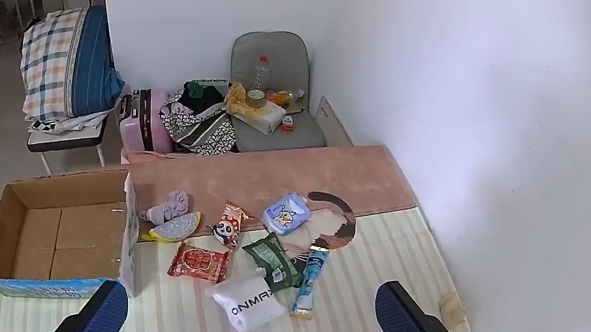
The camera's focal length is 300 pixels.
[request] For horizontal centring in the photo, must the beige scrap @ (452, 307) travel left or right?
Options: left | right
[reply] left
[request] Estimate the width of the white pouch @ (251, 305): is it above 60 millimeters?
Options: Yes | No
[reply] Yes
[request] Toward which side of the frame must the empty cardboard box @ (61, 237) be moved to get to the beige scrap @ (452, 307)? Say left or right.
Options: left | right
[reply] right
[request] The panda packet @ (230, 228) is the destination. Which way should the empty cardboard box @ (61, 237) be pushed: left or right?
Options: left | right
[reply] right
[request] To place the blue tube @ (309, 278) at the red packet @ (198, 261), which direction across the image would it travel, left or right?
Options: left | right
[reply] left
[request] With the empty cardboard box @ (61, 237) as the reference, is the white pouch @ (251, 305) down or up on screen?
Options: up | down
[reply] down
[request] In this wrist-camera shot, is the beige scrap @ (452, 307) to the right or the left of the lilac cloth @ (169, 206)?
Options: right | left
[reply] right
